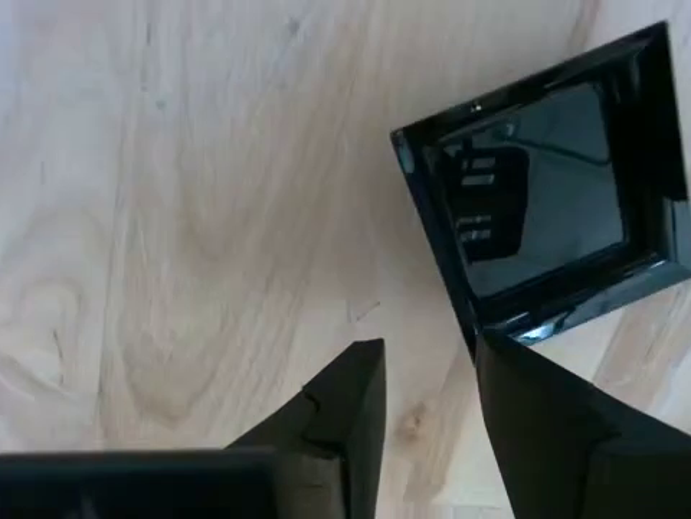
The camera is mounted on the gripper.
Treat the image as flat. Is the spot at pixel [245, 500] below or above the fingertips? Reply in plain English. In the image, the spot at pixel [245, 500] is below the fingertips.
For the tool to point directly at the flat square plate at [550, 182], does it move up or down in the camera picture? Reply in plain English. Up, as the camera sees it.
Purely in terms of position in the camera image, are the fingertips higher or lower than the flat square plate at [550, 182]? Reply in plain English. In the camera image, the fingertips appear lower than the flat square plate at [550, 182].
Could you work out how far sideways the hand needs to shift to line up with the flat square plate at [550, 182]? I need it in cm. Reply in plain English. 2.9 cm to the right, approximately.
